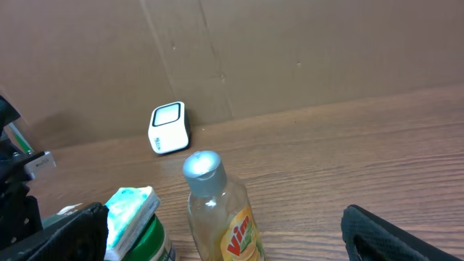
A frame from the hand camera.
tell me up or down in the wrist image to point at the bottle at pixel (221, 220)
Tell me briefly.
Shift down.

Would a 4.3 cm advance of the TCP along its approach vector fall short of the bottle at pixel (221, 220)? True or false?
true

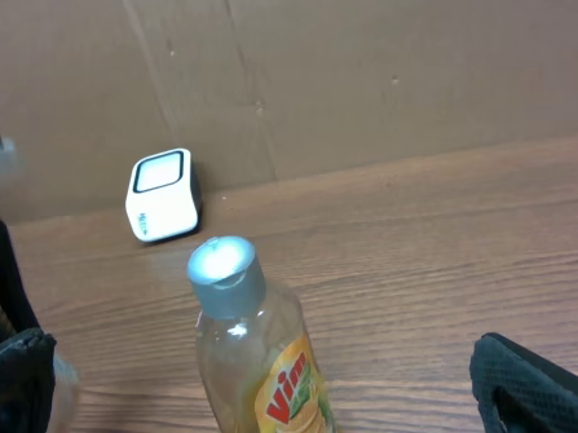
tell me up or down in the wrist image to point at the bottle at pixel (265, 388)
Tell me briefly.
Shift down.

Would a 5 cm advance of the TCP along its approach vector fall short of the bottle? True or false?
true

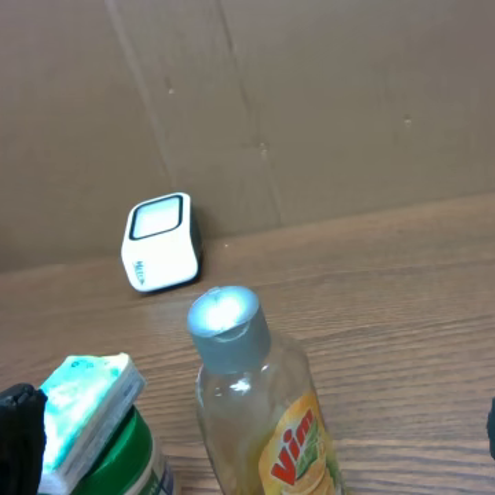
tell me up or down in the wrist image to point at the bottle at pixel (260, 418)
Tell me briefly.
Shift down.

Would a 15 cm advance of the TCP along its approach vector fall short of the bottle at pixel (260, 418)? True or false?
false

